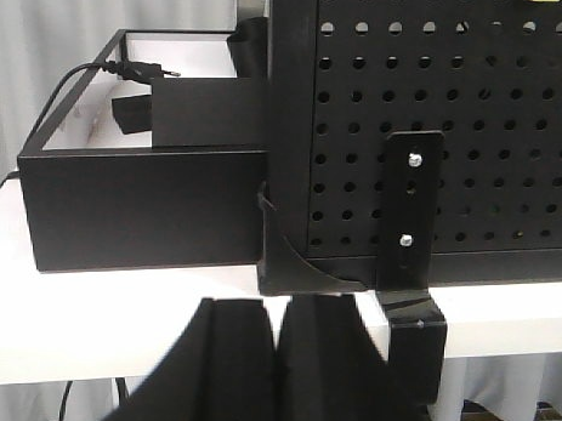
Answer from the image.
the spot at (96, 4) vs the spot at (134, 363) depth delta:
25.9 inches
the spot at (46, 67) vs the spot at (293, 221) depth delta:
26.4 inches
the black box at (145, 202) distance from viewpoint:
13.2 inches
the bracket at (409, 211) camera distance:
12.3 inches
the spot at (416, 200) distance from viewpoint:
12.3 inches
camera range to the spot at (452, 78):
11.3 inches
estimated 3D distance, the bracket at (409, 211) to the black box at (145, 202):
5.7 inches
